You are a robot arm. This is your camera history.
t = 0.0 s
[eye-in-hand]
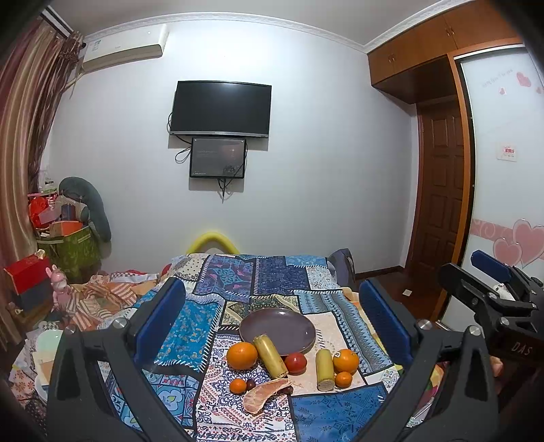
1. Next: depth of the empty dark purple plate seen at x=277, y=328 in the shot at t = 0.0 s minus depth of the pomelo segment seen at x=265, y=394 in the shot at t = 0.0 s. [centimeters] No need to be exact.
Approximately 24 centimetres.
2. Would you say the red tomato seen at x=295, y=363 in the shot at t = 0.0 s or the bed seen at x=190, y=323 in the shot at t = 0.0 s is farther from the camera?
The bed.
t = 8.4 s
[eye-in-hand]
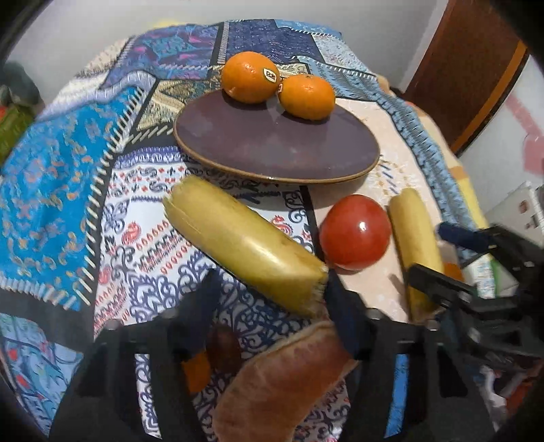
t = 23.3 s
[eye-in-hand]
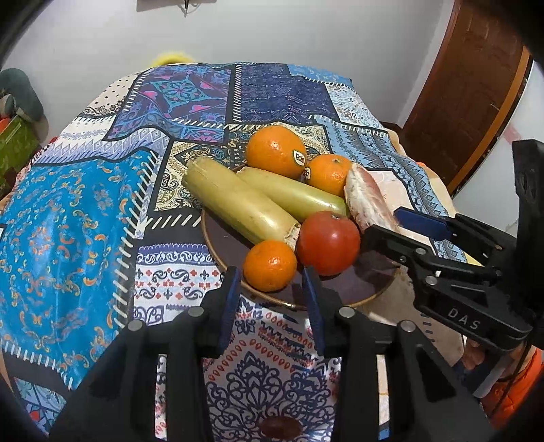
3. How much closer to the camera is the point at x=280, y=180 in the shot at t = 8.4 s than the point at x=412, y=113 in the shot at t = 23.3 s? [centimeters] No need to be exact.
142 centimetres.
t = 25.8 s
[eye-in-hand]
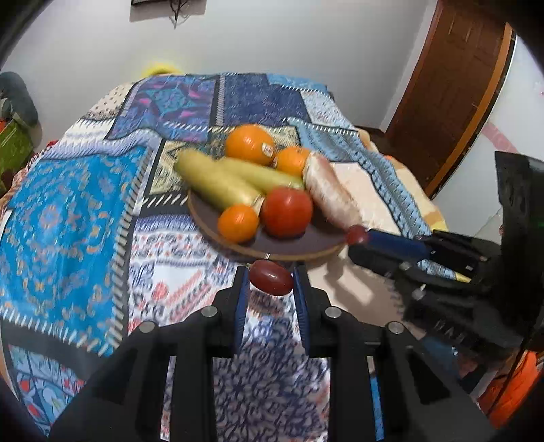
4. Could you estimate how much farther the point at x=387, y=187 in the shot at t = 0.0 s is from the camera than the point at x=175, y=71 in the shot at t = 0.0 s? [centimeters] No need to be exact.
Approximately 67 centimetres.
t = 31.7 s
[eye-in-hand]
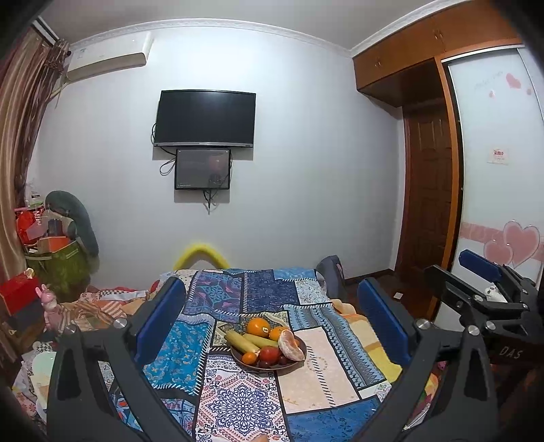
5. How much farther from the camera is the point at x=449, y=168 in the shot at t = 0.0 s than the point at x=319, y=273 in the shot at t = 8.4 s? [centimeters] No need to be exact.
135 centimetres.
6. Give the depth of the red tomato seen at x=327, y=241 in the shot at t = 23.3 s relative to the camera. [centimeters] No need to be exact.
Approximately 13 centimetres.
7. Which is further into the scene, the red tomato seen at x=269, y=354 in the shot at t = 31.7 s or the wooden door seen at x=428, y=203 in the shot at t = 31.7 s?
The wooden door.
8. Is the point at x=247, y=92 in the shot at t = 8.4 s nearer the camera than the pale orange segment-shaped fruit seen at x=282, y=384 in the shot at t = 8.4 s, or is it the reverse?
The pale orange segment-shaped fruit seen at x=282, y=384 in the shot at t = 8.4 s.
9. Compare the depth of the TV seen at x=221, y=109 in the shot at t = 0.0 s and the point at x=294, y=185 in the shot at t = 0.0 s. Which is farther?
The point at x=294, y=185 in the shot at t = 0.0 s.
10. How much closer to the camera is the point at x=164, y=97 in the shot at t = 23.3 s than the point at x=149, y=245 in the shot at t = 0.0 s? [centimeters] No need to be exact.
116 centimetres.
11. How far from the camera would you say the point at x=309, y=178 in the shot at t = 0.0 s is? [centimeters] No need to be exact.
Approximately 166 centimetres.
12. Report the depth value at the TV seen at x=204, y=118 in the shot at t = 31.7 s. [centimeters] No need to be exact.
Approximately 130 centimetres.
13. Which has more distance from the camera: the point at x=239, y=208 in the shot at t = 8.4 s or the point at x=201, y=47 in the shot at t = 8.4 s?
The point at x=201, y=47 in the shot at t = 8.4 s.
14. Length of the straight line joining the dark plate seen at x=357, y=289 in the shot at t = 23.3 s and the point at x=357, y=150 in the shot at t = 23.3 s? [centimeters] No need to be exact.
Approximately 26 centimetres.
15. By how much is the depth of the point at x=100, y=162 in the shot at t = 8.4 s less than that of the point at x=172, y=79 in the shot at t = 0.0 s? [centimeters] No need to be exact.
109 centimetres.
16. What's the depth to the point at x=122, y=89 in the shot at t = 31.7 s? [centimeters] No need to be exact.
Approximately 109 centimetres.
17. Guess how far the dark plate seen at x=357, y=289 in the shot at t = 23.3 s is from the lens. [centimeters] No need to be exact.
Approximately 14 centimetres.
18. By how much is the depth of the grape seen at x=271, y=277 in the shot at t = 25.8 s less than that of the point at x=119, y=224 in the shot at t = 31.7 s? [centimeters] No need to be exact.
116 centimetres.
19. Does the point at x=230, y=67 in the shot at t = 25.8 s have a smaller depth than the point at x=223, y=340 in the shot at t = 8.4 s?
No.
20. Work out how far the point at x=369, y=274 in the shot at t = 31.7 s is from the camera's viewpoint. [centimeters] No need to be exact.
Approximately 213 centimetres.
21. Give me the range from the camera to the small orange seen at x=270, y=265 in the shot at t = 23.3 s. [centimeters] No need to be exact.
Approximately 12 centimetres.
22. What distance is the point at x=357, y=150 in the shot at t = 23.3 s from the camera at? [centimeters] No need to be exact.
Approximately 32 centimetres.
